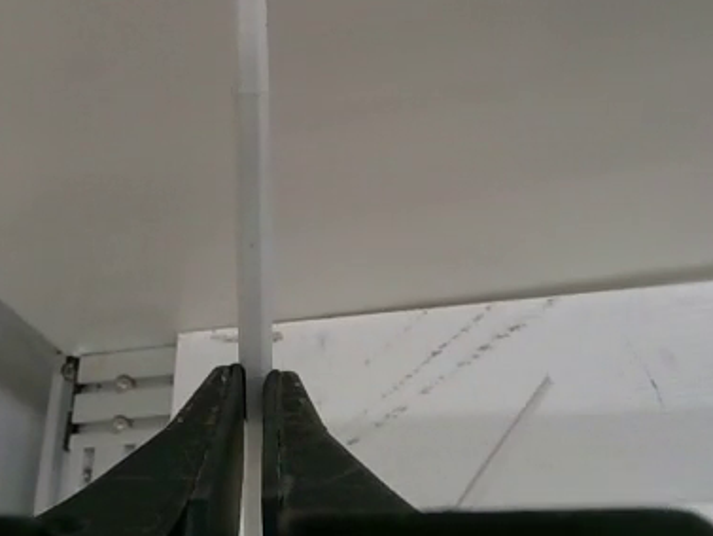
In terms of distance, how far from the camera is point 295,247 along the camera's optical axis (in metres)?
0.415

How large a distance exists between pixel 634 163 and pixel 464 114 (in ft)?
0.318

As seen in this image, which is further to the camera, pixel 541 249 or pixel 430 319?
pixel 430 319

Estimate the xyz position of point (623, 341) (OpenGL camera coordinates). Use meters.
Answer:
(0.156, -0.044, -0.452)

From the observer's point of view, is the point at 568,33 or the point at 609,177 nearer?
the point at 568,33

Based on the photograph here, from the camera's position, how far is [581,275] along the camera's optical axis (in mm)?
464

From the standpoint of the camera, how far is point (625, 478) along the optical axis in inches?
16.24

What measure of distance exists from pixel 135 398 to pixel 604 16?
36.9 cm

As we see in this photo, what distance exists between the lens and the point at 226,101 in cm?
30.7

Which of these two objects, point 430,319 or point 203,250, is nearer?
point 203,250

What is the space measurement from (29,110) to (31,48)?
0.122 feet

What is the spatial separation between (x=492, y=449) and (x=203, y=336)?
20.2 cm

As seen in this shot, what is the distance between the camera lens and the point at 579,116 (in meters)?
0.334

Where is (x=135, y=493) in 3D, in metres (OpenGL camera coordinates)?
(-0.025, -0.026, -0.081)

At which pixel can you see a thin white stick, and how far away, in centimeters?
(504, 442), 43.1 centimeters

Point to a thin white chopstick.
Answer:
(254, 124)

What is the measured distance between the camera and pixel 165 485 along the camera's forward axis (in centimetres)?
8.4

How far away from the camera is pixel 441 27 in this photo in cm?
28.3

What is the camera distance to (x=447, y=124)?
33.2 centimetres
